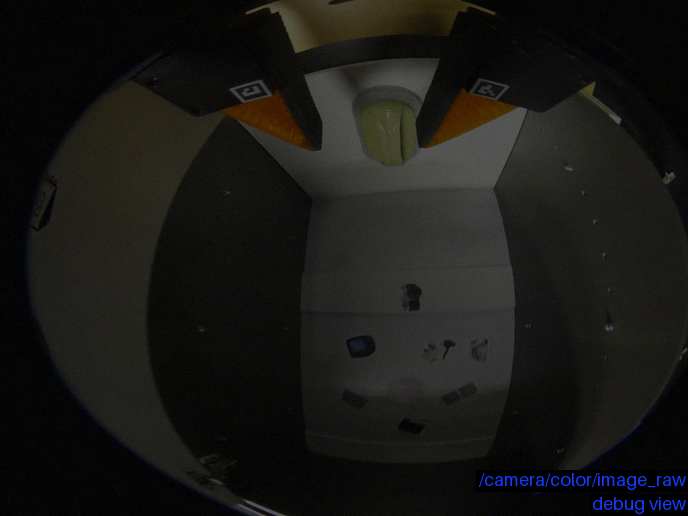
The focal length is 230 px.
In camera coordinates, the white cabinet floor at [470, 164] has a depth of 0.289 m.
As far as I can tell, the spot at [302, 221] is 0.419 m from the camera.
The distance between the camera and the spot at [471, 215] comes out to 0.348 m.
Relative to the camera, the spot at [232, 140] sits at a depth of 0.218 m.
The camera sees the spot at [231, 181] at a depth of 0.231 m.
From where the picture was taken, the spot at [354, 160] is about 0.321 m away.
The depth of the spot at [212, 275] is 0.208 m.
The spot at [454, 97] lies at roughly 0.074 m from the camera.
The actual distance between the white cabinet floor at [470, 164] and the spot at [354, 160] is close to 0.183 m.
